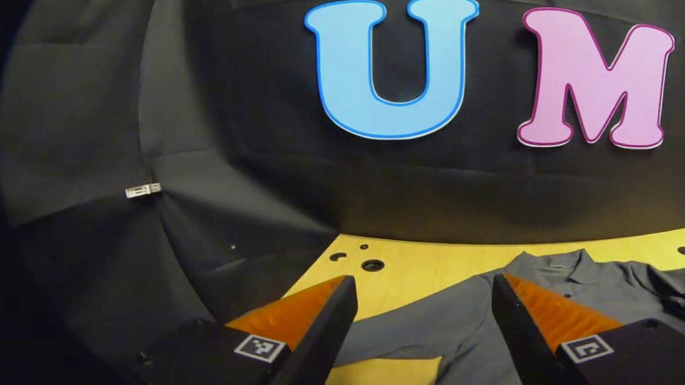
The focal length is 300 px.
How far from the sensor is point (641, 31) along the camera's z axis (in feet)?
0.773

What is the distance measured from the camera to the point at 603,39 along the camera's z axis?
0.294 metres

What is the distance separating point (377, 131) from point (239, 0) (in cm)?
49.6

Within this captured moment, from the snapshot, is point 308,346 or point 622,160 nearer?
point 308,346

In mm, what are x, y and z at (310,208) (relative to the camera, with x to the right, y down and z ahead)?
(-86, 50, 777)

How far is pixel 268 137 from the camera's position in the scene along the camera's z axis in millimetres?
675

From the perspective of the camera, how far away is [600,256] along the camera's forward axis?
0.486 metres

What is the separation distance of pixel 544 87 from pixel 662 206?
1.706ft

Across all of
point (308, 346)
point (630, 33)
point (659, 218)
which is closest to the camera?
point (308, 346)

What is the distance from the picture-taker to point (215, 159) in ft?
2.435

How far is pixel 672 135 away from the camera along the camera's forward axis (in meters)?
0.302

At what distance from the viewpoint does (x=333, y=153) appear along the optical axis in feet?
2.089

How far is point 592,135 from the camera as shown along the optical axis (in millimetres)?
396

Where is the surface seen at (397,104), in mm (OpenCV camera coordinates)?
(100, -188, 517)

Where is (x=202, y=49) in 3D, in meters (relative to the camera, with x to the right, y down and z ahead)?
(-0.397, -0.384, 0.612)

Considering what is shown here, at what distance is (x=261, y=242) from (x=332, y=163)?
1.166 feet

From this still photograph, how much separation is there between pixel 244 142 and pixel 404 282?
0.530 metres

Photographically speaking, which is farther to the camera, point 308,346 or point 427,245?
point 427,245

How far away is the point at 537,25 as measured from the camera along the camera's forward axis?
1.122 ft

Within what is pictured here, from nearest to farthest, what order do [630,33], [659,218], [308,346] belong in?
[308,346], [630,33], [659,218]

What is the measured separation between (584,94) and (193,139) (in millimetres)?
917

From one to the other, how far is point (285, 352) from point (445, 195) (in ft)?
1.899

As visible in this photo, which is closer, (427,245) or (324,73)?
(324,73)
